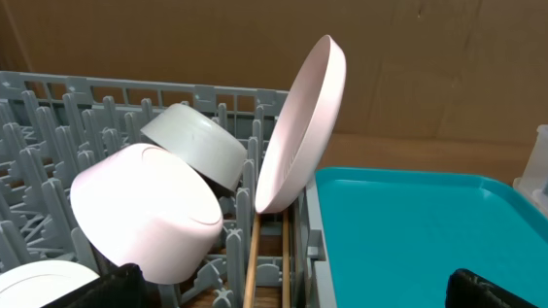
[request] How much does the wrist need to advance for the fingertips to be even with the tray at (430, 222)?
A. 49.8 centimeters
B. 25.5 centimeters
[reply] B
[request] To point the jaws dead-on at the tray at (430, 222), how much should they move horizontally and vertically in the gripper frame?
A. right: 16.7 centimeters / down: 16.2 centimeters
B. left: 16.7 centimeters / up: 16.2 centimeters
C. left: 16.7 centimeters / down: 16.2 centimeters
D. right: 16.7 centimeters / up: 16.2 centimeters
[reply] A
